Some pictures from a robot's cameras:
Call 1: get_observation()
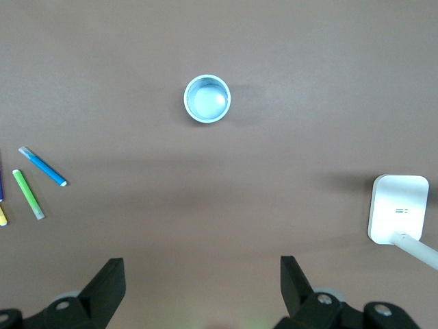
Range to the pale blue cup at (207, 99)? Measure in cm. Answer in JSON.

{"result_cm": 59.2}

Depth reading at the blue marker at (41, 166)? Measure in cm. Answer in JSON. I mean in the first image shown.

{"result_cm": 62.2}

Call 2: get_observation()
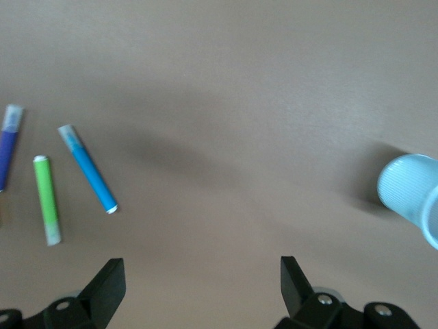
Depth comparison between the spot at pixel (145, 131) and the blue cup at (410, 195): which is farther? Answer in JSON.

{"result": "spot at pixel (145, 131)"}

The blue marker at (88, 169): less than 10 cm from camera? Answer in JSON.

{"result": false}

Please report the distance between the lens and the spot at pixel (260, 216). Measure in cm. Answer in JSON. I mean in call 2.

{"result_cm": 36.6}

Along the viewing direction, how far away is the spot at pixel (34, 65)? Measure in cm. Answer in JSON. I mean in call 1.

{"result_cm": 59.8}

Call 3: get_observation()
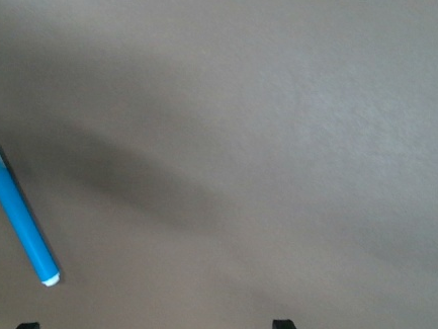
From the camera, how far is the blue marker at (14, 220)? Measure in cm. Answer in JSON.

{"result_cm": 27.9}

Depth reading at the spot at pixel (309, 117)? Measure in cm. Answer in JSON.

{"result_cm": 28.3}

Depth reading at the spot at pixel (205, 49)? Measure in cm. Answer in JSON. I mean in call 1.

{"result_cm": 58.3}

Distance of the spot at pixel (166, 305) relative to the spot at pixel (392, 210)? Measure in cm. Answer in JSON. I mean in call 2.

{"result_cm": 35.7}

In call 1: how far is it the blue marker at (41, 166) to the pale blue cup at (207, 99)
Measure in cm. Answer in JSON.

{"result_cm": 42.2}

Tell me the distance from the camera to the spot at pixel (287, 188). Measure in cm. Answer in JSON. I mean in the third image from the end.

{"result_cm": 62.7}

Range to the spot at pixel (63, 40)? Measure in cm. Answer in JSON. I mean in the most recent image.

{"result_cm": 26.9}

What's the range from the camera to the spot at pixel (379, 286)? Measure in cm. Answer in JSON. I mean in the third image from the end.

{"result_cm": 65.9}

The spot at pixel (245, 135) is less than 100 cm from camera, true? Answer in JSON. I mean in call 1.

{"result": true}

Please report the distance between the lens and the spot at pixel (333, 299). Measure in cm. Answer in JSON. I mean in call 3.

{"result_cm": 30.9}

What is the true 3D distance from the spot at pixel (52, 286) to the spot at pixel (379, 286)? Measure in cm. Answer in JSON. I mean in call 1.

{"result_cm": 83.8}

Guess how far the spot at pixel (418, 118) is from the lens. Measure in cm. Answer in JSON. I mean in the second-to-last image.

{"result_cm": 32.4}

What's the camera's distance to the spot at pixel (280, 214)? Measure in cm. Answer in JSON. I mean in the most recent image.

{"result_cm": 29.5}

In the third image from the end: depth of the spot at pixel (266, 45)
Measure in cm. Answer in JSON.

{"result_cm": 57.8}

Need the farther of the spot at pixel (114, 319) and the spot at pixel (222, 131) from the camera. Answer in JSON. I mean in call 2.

{"result": "spot at pixel (114, 319)"}

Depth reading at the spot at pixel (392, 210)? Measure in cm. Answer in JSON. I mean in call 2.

{"result_cm": 35.3}

